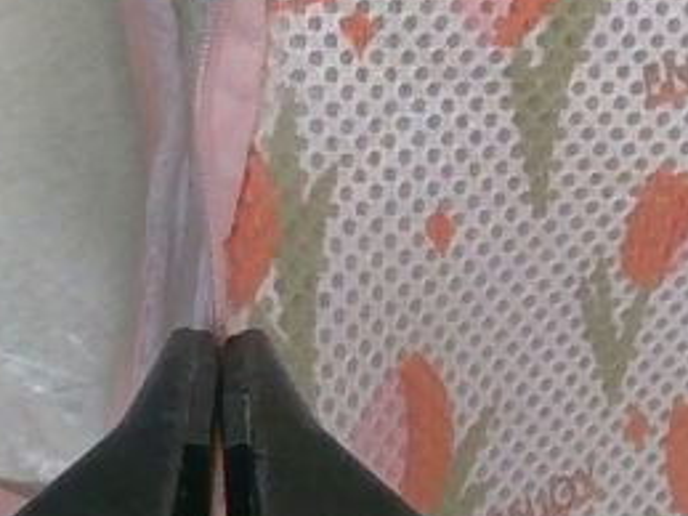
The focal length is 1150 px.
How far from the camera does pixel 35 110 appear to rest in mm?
207

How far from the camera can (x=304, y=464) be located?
0.322ft

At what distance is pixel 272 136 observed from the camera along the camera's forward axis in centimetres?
17.1

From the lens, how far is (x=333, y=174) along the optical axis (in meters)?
0.175

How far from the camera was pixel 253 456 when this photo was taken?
9.9 centimetres

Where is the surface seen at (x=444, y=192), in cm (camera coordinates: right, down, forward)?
(1.5, -1.0, 18.2)

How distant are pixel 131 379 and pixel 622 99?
10.5 centimetres

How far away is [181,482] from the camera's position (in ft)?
0.308

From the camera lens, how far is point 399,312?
185mm

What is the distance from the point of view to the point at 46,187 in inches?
8.30

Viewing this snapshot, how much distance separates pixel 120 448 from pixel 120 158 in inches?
4.72

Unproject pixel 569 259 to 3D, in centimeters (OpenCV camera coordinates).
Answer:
(3.6, 0.0, 19.2)

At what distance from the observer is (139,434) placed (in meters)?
0.104

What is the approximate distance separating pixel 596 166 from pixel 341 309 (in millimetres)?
47

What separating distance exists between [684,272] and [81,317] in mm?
109

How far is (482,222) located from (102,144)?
0.073 metres

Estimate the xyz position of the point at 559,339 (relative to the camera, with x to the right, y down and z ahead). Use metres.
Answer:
(0.035, 0.013, 0.195)
